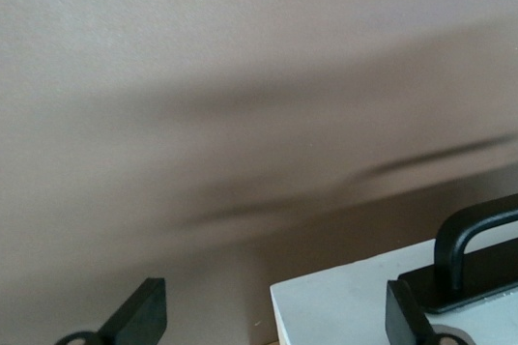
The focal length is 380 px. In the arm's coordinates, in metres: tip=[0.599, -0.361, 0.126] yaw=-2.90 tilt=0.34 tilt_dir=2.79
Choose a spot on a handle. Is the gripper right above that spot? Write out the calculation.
Handle: pixel (470, 221)
Where the gripper would land: (237, 181)
Gap right in the picture ≈ 0.088 m
Gap up in the picture ≈ 0.024 m, ignoring height (the point only appears below the landing spot because of the viewpoint)
Picture right, in the arm's axes = (cos(yaw), sin(yaw)) = (cos(-2.90), sin(-2.90)) = (-0.971, -0.239)
Picture up, in the arm's axes = (-sin(yaw), cos(yaw)) = (0.239, -0.971)
Move = gap right × picture right + gap up × picture up = 0.088 × (-0.971, -0.239) + 0.024 × (0.239, -0.971) = (-0.080, -0.044) m
New position = tip + move = (0.599, -0.361) + (-0.080, -0.044) = (0.519, -0.405) m
Distance to move = √((-0.080)² + (-0.044)²) = 0.091 m
Lined up (within 0.02 m)? 0.091 ≥ 0.02, so no
